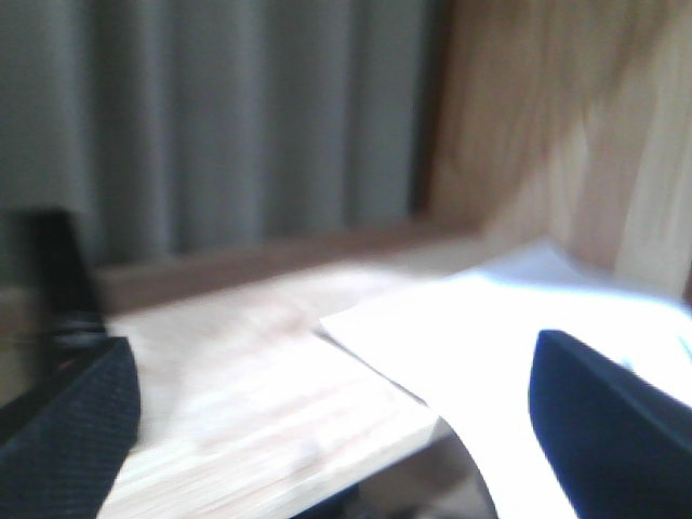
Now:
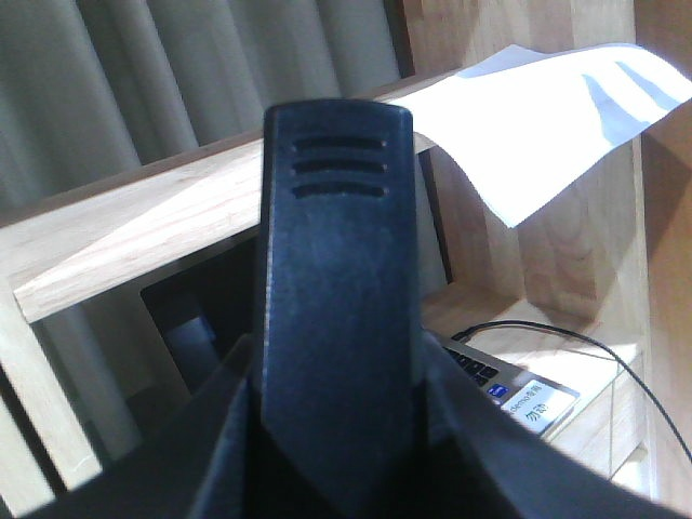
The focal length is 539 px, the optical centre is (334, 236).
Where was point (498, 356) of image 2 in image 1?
out of view
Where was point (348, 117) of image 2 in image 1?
moved
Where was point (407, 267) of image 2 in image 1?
moved
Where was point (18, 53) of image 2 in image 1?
out of view
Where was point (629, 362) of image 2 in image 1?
out of view
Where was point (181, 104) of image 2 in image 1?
[162, 184]
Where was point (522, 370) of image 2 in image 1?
out of view
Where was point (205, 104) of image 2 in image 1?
[191, 184]
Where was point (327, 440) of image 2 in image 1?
moved
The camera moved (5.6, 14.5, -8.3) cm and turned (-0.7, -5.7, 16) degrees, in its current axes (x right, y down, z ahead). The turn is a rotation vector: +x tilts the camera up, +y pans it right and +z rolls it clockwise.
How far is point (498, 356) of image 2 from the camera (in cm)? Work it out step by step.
In image 1: out of view, so can't triangulate
Estimated depth: about 70.2 cm
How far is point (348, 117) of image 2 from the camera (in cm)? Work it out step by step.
In image 1: it moved, so can't triangulate
Estimated depth: about 10.2 cm
